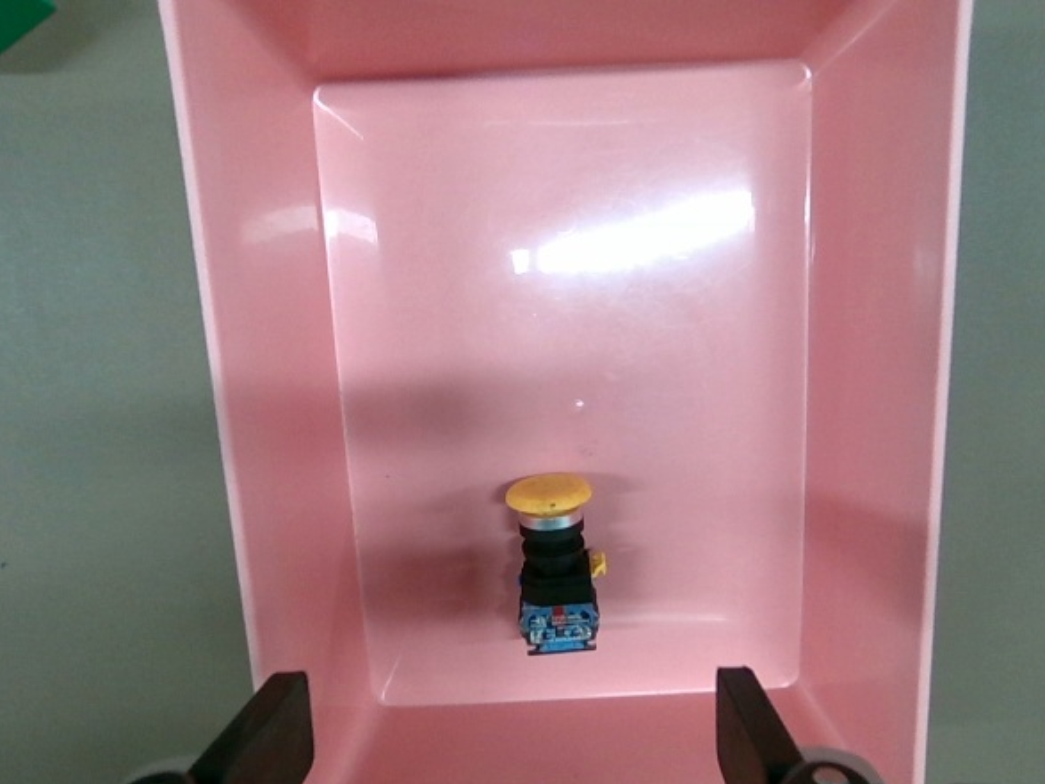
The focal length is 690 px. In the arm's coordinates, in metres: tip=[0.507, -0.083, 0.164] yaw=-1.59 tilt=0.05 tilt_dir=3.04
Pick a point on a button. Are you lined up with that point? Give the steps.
Button: at (550, 567)
Going straight down, the gripper lands at: (532, 517)
Error right in the image ~ 0.007 m
Error up in the image ~ -0.025 m
Image right, in the arm's axes = (cos(yaw), sin(yaw)) = (cos(-1.59), sin(-1.59)) = (-0.019, -1.000)
Image up, in the arm's axes = (-sin(yaw), cos(yaw)) = (1.000, -0.019)
Move = error right * image right + error up * image up = 0.007 * (-0.019, -1.000) + (-0.025) * (1.000, -0.019) = (-0.025, -0.007) m
Target = tip + move = (0.507, -0.083) + (-0.025, -0.007) = (0.482, -0.090) m
Length of the move = sqrt((-0.025)**2 + (-0.007)**2) = 0.026 m
Lined up (within 0.02 m)? 0.026 >= 0.02, so no
